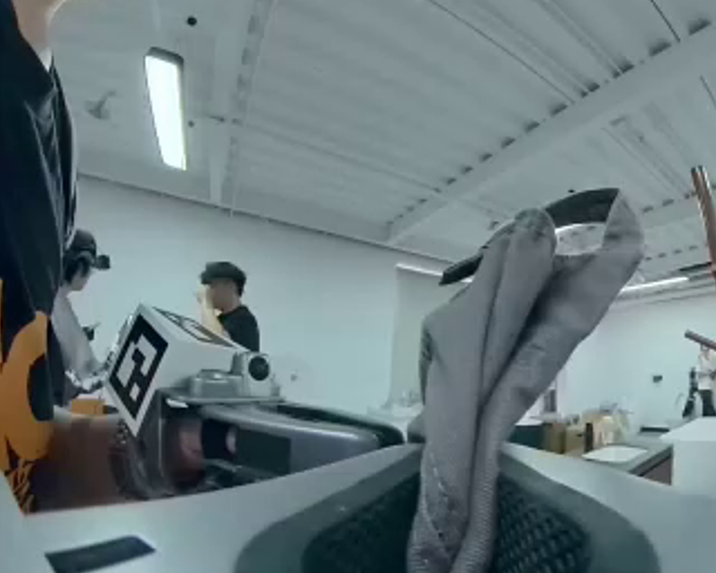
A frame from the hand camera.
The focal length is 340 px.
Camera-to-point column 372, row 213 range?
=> ~4.16 m.
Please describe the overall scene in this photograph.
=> The photograph shows an indoor workspace with pale walls and a white ribbed ceiling, seen through a wide-angle lens. A piece of grey fabric is held upright in the foreground, beside a device bearing a black-and-white square marker. Several people are visible in the room, including some in the background on the left.
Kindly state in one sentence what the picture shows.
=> The picture shows grey fabric held up close to the camera in a bright indoor room, with equipment and people around it.
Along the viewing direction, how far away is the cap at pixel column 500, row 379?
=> ~0.09 m.
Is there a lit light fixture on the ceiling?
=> Yes, there is.
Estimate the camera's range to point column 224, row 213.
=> ~4.06 m.
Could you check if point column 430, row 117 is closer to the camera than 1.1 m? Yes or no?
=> No.
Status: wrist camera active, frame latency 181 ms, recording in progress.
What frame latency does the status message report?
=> 181 ms
